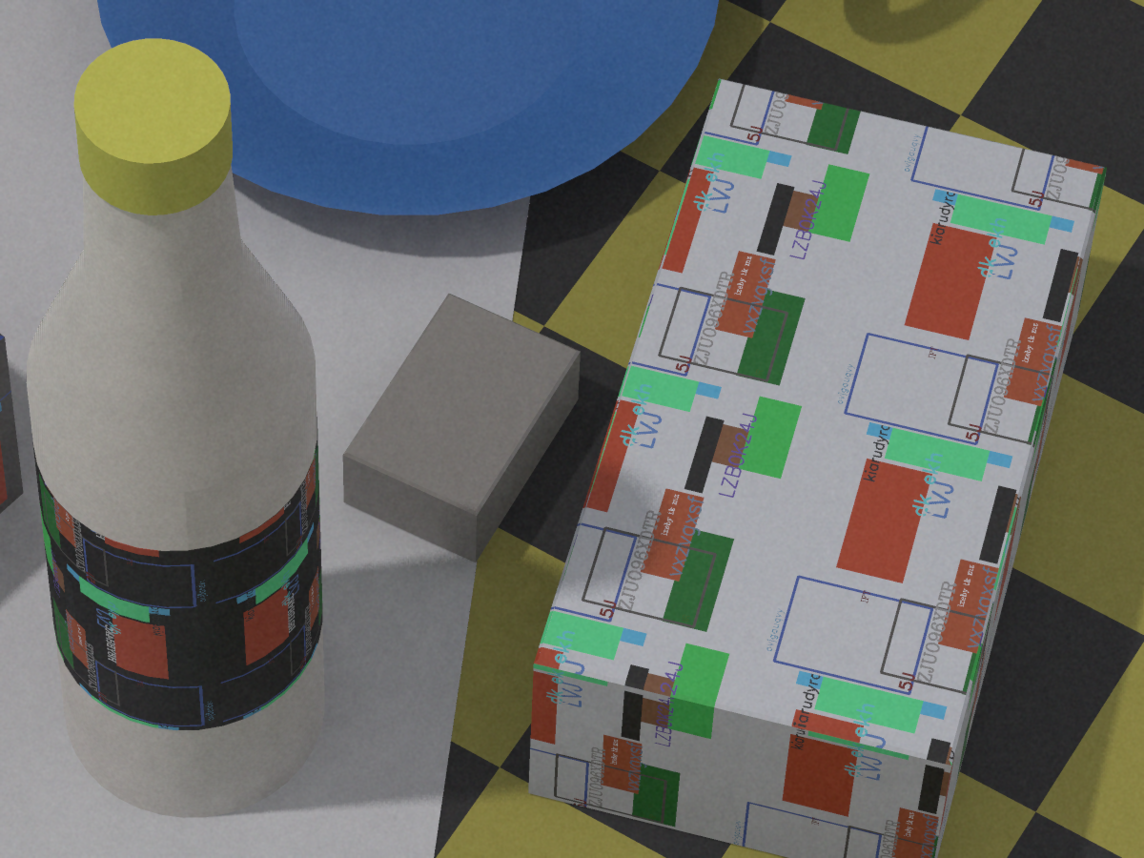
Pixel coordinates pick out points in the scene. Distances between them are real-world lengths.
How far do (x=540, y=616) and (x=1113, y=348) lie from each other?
0.16m

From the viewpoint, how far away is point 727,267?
116.4cm

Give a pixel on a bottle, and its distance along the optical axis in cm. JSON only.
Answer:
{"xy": [176, 459], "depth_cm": 102.9}

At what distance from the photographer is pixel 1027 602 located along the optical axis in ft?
3.90

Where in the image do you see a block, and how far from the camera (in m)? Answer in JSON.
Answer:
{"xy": [460, 427], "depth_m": 1.183}

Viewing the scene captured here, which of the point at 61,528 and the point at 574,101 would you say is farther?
the point at 574,101

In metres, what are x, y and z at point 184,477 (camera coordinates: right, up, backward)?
(-0.079, -0.010, -1.032)

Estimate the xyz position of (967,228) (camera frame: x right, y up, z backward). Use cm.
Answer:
(9.2, 4.6, -117.2)

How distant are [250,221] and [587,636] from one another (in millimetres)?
182

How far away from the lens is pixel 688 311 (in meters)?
1.16

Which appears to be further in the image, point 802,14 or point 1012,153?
point 802,14

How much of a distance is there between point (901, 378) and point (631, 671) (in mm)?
99

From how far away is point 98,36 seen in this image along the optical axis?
1.27 meters

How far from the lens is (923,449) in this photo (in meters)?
1.14

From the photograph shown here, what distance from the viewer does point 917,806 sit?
1113 mm

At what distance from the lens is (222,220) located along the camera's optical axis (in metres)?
0.99

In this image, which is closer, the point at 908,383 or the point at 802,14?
the point at 908,383

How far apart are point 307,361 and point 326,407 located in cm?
16.5

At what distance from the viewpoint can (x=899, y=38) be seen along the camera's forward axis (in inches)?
50.29
